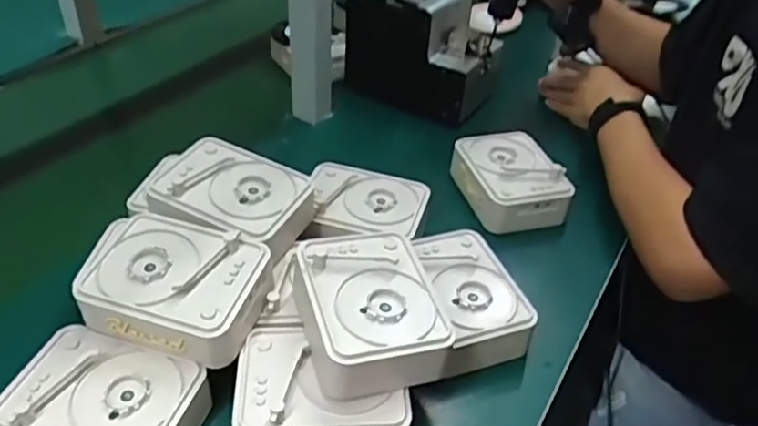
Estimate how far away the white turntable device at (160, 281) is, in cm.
48.9
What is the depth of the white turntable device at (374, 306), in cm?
48.3
